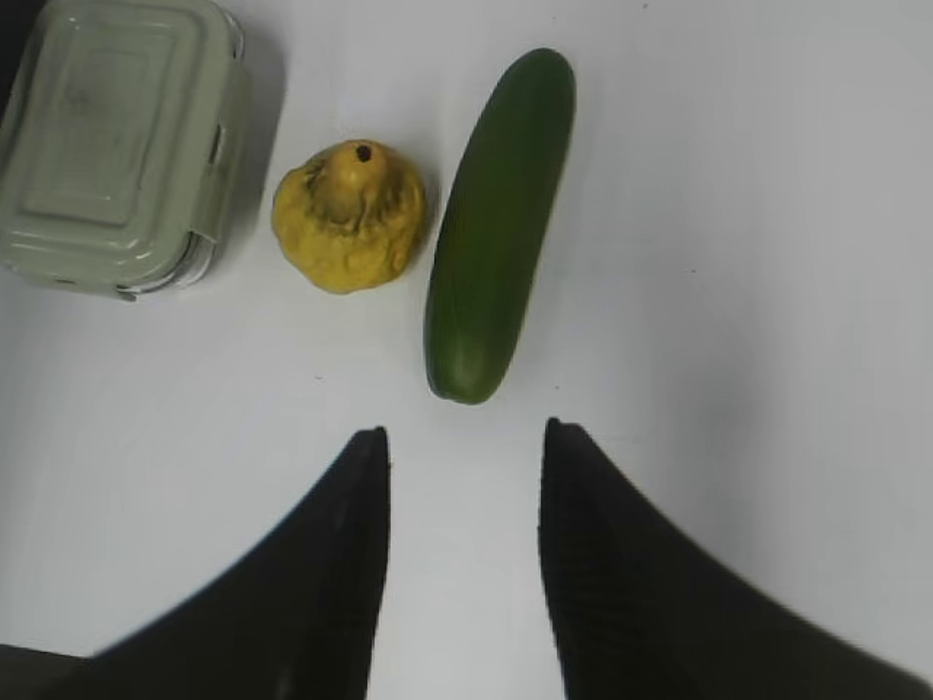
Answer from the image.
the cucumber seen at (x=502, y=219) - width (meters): 0.047
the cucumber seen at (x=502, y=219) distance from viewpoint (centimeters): 31.6
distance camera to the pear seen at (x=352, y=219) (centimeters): 29.5
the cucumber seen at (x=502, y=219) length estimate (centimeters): 17.2
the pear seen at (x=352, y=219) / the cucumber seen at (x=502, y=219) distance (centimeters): 6.7
